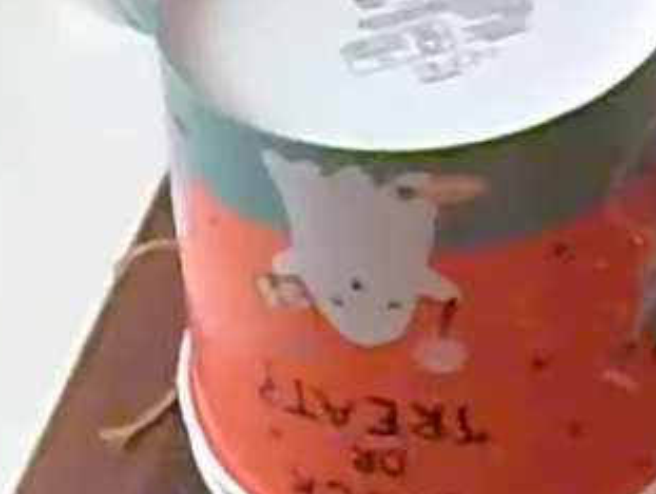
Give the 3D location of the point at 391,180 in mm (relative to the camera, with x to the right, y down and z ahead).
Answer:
(14, -15, 338)

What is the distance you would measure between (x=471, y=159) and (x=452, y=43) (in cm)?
4.5

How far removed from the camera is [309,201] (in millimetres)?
348

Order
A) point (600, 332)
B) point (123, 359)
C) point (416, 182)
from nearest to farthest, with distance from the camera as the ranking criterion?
point (416, 182) → point (600, 332) → point (123, 359)

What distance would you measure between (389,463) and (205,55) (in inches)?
4.44

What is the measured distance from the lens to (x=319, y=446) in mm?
404

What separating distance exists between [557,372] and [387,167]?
0.081 meters

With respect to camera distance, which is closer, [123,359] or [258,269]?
[258,269]

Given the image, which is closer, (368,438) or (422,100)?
(422,100)

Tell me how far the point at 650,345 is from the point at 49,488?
0.618ft

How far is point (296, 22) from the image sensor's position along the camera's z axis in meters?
0.383

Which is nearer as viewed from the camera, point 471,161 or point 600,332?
point 471,161

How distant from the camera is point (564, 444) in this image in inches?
15.60

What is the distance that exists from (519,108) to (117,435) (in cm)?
19.3

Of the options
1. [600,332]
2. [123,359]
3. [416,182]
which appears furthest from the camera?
[123,359]

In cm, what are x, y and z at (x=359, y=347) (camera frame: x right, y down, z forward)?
(0.8, 2.4, 37.2)

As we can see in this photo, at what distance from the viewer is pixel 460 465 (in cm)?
38.9

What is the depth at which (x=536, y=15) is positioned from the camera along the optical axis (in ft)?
1.227

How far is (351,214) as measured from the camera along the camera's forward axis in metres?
0.345

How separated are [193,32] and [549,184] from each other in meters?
0.095

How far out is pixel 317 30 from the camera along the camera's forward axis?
381 millimetres

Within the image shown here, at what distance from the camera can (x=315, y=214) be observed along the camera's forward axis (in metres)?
0.349

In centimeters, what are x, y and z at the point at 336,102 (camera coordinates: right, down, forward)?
(0.2, -3.3, 35.6)
